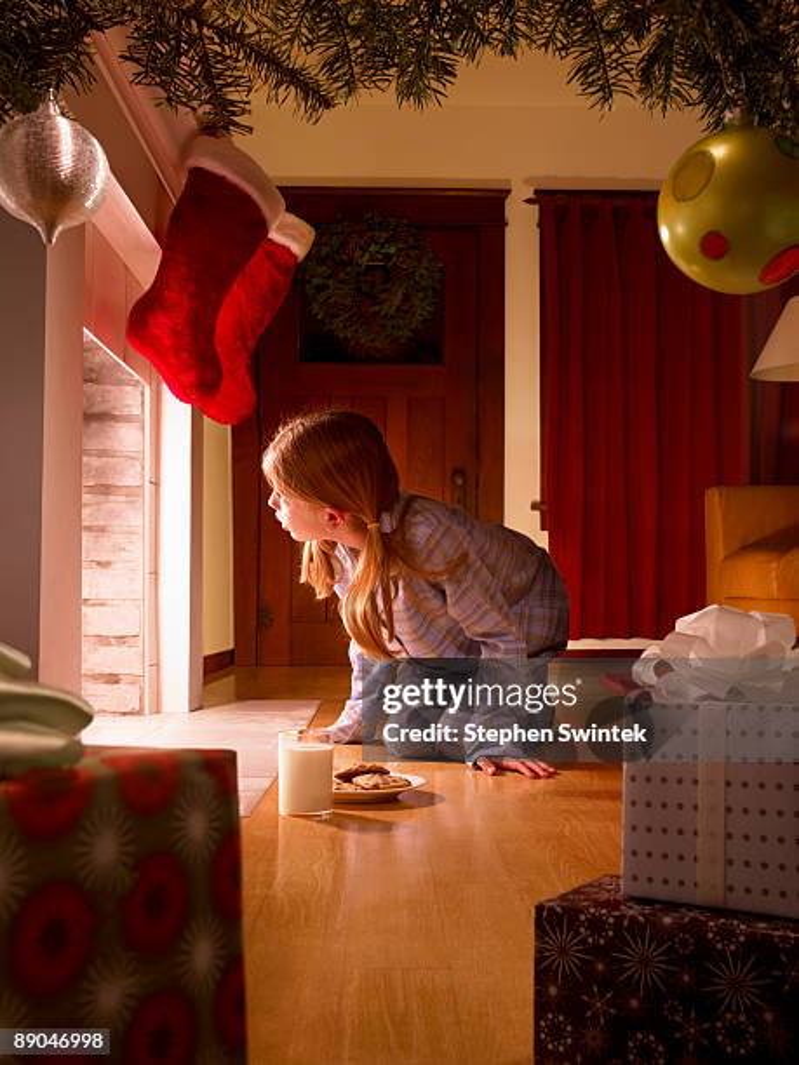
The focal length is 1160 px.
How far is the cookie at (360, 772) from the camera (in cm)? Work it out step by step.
Edge pixels: (334, 778), (385, 767)
True span ≈ 8.6 cm
Span in the image = √((385 - 334)² + (778 - 767)²) = 52 px
Depth = focal length · true span / span in the image = 1160 · 8.6 / 52 = 191.8 cm
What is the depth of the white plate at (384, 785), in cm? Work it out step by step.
Edge pixels: (333, 792), (424, 783)
True span ≈ 14.5 cm
Span in the image = √((424 - 333)² + (792 - 783)²) = 91 px
Depth = focal length · true span / span in the image = 1160 · 14.5 / 91 = 184.8 cm
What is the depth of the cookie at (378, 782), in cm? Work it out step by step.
Edge pixels: (353, 782), (410, 780)
True span ≈ 9.2 cm
Span in the image = √((410 - 353)² + (782 - 780)²) = 57 px
Depth = focal length · true span / span in the image = 1160 · 9.2 / 57 = 187.2 cm
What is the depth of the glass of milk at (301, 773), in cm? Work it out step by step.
Edge pixels: (298, 730), (297, 816)
True span ≈ 13.0 cm
Span in the image = √((298 - 297)² + (816 - 730)²) = 86 px
Depth = focal length · true span / span in the image = 1160 · 13.0 / 86 = 175.3 cm
